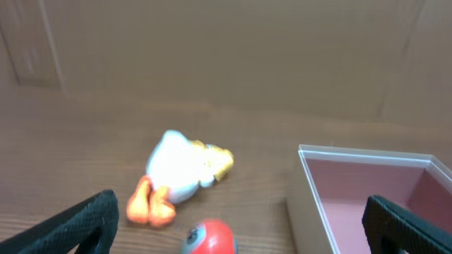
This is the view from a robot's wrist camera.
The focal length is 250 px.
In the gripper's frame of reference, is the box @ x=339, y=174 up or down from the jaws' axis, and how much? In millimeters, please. 147mm down
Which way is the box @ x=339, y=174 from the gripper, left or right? right
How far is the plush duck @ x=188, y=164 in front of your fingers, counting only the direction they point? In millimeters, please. 204mm
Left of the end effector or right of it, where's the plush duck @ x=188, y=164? left
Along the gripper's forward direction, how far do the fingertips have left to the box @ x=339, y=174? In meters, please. 0.196m
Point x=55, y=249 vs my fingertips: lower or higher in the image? lower
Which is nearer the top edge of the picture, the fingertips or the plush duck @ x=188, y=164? the plush duck @ x=188, y=164
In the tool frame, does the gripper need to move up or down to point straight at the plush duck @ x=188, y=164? down
